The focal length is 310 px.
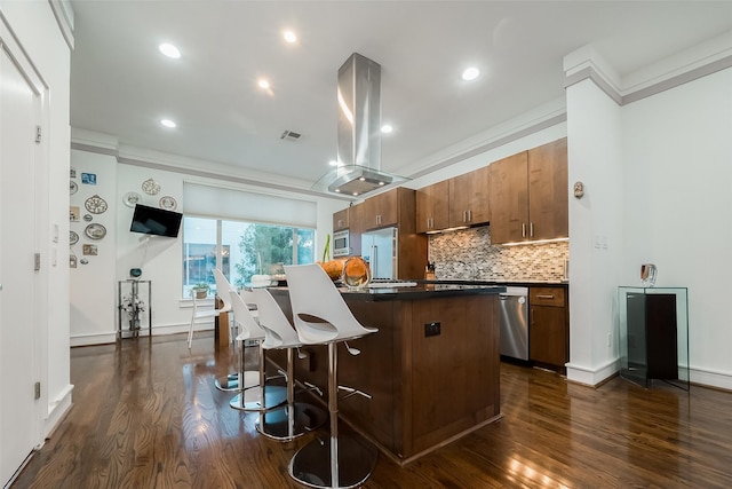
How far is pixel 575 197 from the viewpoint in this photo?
2793 millimetres

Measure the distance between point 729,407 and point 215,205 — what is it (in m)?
6.56

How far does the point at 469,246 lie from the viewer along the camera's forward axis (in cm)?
463

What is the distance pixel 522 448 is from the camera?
1.68 metres

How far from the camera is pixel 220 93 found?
11.1ft

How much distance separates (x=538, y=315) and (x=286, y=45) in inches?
136

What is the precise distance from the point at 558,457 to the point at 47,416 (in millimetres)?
2880

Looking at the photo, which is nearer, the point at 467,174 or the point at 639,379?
the point at 639,379

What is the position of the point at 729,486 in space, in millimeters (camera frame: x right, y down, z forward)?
(1605, 1067, 1369)

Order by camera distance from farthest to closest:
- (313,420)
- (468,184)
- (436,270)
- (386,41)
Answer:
(436,270) > (468,184) > (386,41) > (313,420)

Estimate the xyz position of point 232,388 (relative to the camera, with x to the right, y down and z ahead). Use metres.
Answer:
(-1.12, 1.21, 2.60)

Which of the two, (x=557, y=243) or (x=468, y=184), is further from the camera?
(x=468, y=184)

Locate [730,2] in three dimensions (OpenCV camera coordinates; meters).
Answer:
(2.64, -1.75, 2.24)

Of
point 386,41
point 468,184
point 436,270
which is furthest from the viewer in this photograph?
point 436,270

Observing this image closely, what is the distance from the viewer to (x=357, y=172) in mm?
2906

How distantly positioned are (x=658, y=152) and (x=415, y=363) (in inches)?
125

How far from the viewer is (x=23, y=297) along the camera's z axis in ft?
5.25

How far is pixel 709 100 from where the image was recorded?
104 inches

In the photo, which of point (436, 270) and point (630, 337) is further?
point (436, 270)

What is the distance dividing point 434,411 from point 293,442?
0.82 metres

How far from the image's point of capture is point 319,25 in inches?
95.6

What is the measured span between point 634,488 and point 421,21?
3.07 m

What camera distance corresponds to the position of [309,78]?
3121 mm
